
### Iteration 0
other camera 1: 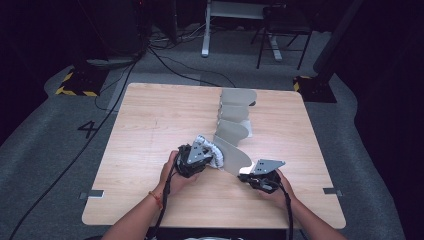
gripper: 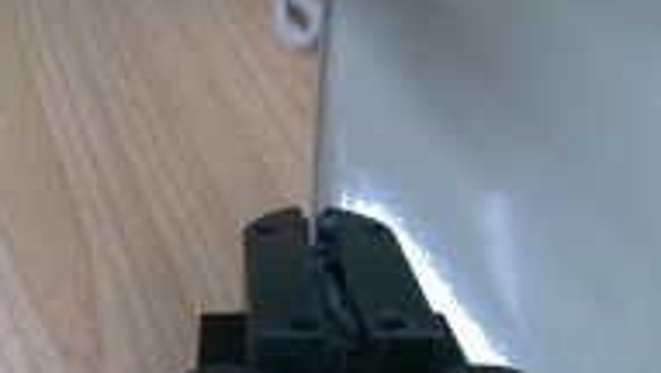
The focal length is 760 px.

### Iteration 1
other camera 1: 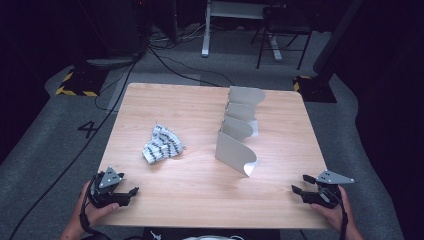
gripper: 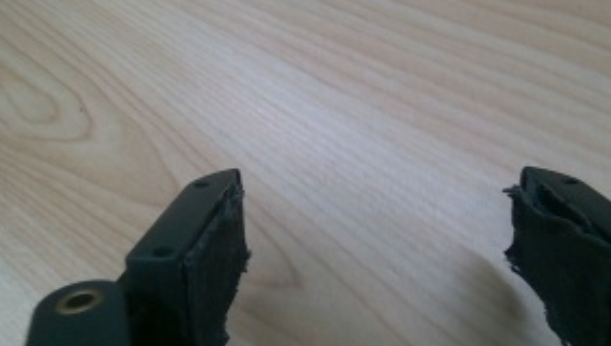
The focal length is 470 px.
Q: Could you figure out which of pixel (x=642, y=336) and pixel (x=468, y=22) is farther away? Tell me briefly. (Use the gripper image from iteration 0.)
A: Of pixel (x=642, y=336) and pixel (x=468, y=22), the more distant from the viewpoint is pixel (x=468, y=22).
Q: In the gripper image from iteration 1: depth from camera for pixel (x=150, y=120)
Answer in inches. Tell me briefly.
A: Pixel (x=150, y=120) is at a depth of 5.6 inches.
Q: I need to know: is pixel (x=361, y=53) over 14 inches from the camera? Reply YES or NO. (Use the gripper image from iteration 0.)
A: NO.
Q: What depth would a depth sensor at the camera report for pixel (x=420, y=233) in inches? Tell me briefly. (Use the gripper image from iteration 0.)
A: Pixel (x=420, y=233) sits 4.8 inches from the camera.
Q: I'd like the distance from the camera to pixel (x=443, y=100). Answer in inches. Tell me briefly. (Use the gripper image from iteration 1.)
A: In camera coordinates, pixel (x=443, y=100) has a depth of 5.4 inches.
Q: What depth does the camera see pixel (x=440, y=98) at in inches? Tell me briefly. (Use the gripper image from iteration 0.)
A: The distance from the camera to pixel (x=440, y=98) is 5.6 inches.
